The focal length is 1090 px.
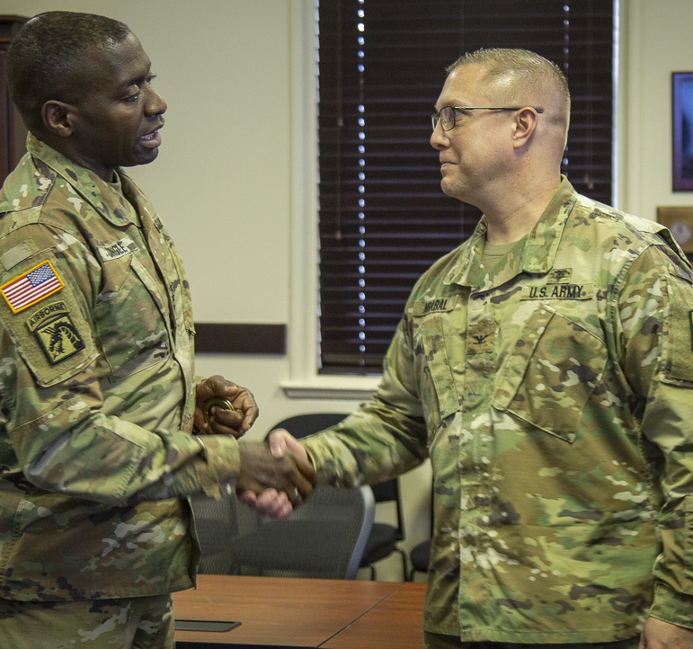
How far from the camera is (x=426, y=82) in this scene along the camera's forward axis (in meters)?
4.75

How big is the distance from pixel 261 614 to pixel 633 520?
3.10 ft

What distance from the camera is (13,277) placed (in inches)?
66.7

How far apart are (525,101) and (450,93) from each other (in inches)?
6.1

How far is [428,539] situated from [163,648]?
8.77ft

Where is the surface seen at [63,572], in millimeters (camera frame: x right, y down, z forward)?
(-464, 406, 1770)

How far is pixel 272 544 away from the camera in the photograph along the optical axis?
299 centimetres

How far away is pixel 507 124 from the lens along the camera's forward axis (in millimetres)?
2099

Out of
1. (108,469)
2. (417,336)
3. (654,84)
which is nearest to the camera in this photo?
(108,469)

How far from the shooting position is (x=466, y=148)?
212 cm

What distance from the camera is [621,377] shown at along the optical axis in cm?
188

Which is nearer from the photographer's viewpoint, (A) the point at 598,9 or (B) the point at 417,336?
(B) the point at 417,336

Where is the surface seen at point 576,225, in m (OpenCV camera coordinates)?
(0.42, -0.18, 2.01)

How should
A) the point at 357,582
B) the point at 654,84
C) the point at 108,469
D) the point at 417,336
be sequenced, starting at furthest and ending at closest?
the point at 654,84, the point at 357,582, the point at 417,336, the point at 108,469

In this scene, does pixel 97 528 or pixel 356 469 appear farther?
pixel 356 469

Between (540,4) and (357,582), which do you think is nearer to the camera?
(357,582)

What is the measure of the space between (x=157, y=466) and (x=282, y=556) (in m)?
1.29

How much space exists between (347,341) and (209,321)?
0.63 meters

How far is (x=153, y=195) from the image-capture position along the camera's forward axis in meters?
4.87

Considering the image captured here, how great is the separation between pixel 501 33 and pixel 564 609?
3.33m

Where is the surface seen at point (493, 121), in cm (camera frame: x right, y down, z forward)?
(28, -39, 210)

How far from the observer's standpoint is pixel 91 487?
1.71 meters

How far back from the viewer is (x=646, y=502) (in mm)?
1875
